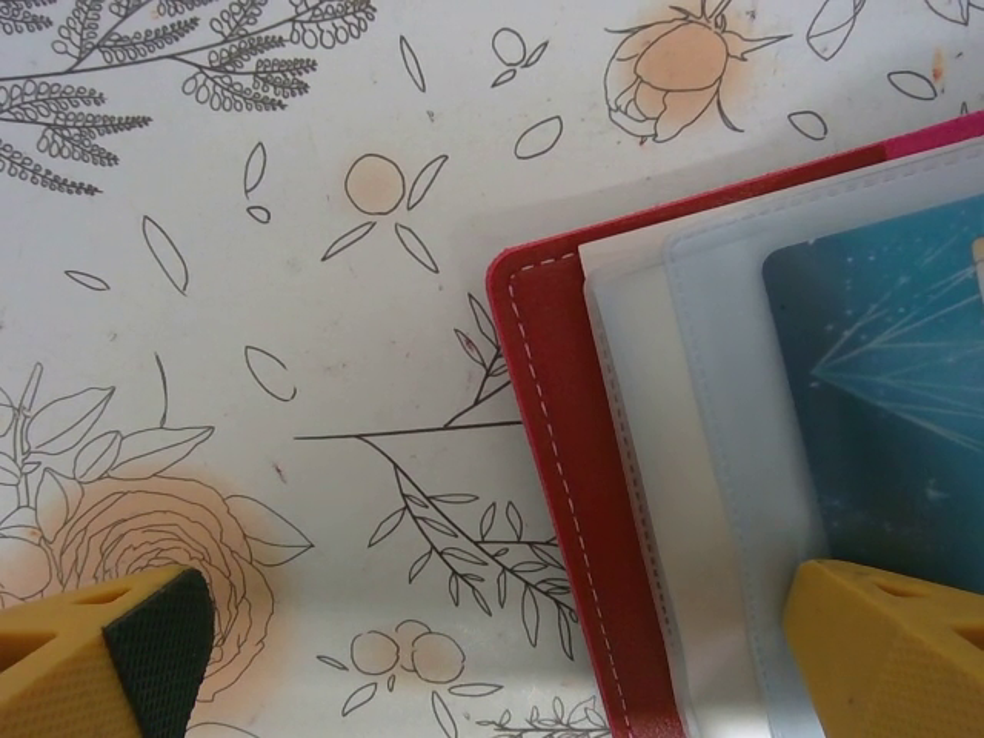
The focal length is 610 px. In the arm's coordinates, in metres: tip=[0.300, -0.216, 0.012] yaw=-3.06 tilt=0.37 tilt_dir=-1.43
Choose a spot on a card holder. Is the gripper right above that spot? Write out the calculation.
Card holder: pixel (548, 446)
Spot straight below the gripper: (498, 579)
Error right in the picture ≈ 0.008 m
Error up in the picture ≈ 0.022 m
Picture right, in the arm's axes = (cos(yaw), sin(yaw)) = (cos(-3.06), sin(-3.06)) = (-0.997, -0.082)
Picture up, in the arm's axes = (-sin(yaw), cos(yaw)) = (0.082, -0.997)
Move = error right × picture right + error up × picture up = 0.008 × (-0.997, -0.082) + 0.022 × (0.082, -0.997) = (-0.006, -0.023) m
New position = tip + move = (0.300, -0.216) + (-0.006, -0.023) = (0.294, -0.239) m
Distance to move = √((-0.006)² + (-0.023)²) = 0.024 m
Lined up (within 0.02 m)? 0.024 ≥ 0.02, so no
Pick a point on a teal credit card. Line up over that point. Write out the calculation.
Teal credit card: pixel (900, 369)
Spot straight below the gripper: (498, 579)
Error right in the picture ≈ 0.057 m
Error up in the picture ≈ 0.034 m
Picture right, in the arm's axes = (cos(yaw), sin(yaw)) = (cos(-3.06), sin(-3.06)) = (-0.997, -0.082)
Picture up, in the arm's axes = (-sin(yaw), cos(yaw)) = (0.082, -0.997)
Move = error right × picture right + error up × picture up = 0.057 × (-0.997, -0.082) + 0.034 × (0.082, -0.997) = (-0.054, -0.039) m
New position = tip + move = (0.300, -0.216) + (-0.054, -0.039) = (0.246, -0.255) m
Distance to move = √((-0.054)² + (-0.039)²) = 0.067 m
Lined up to begin with (within 0.02 m)? 0.067 ≥ 0.02, so no
